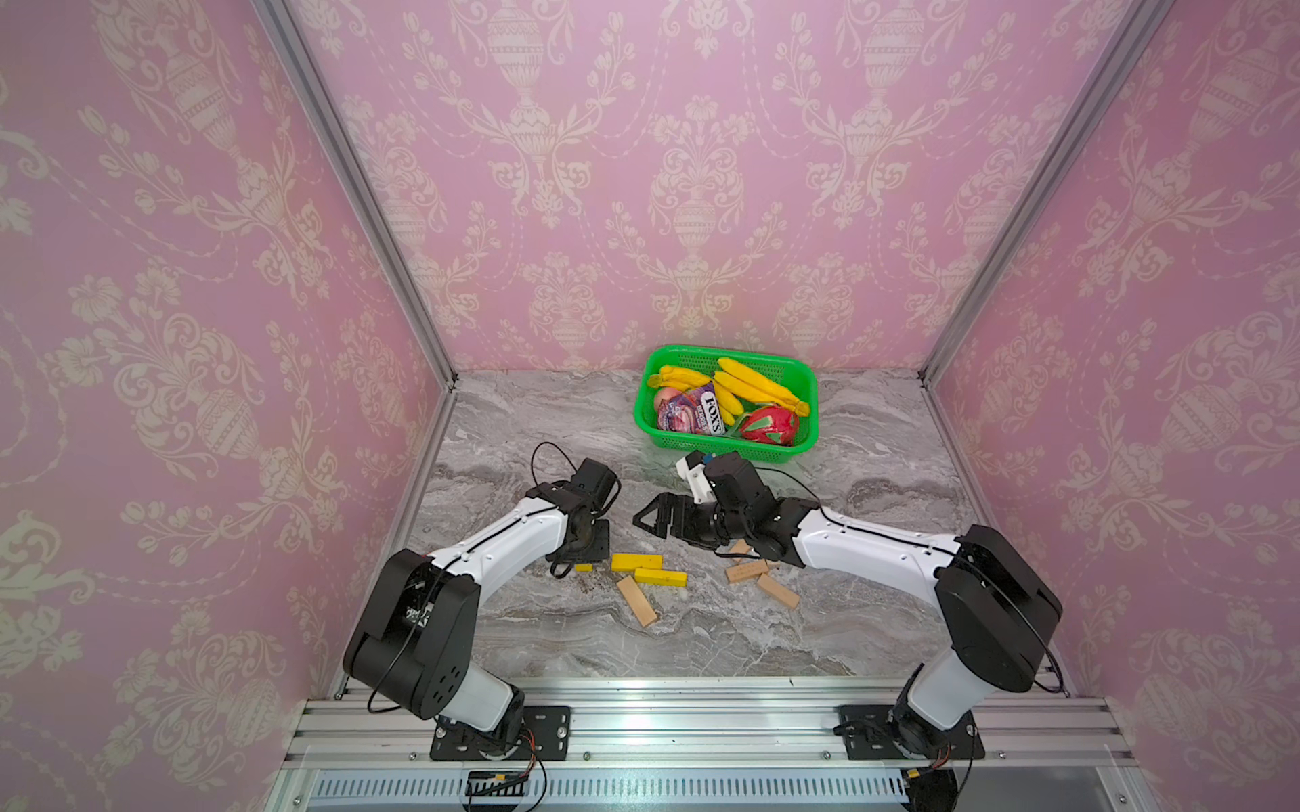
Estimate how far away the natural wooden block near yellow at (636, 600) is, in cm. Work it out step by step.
Physical size ~ 9.0 cm
Edges: (621, 578), (651, 622)
Size in the image = sqrt((651 - 621)**2 + (622 - 578)**2) = 53 px
Focal length ~ 500 px
Depth = focal length * physical size / size in the image = 500 * 9.0 / 53 = 84.9 cm
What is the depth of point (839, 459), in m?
1.077
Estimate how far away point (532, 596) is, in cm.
89.1
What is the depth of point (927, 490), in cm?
102.5
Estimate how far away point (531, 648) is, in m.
0.837
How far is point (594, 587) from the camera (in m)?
0.900
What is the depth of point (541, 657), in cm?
82.8
